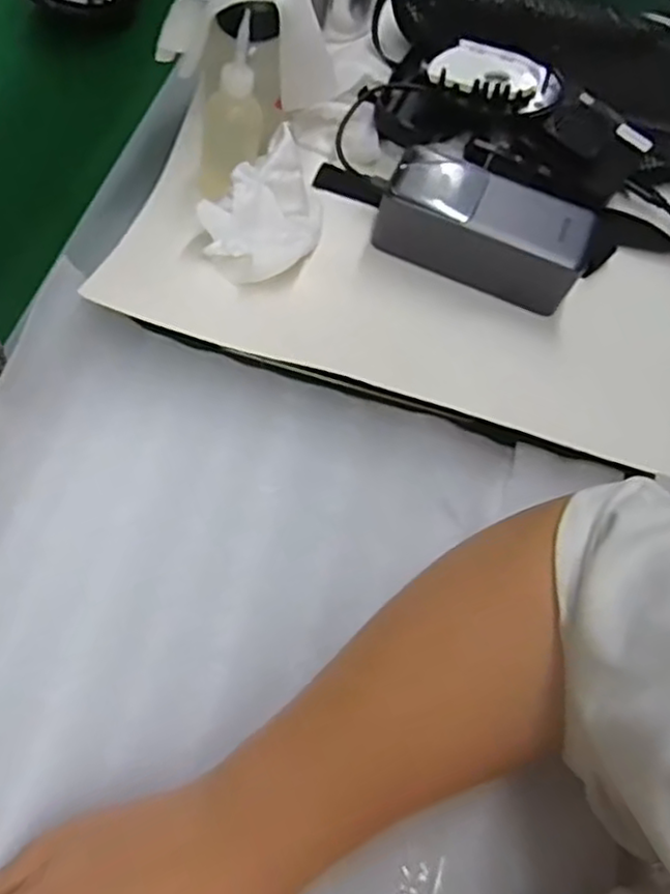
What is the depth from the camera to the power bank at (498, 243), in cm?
45.4
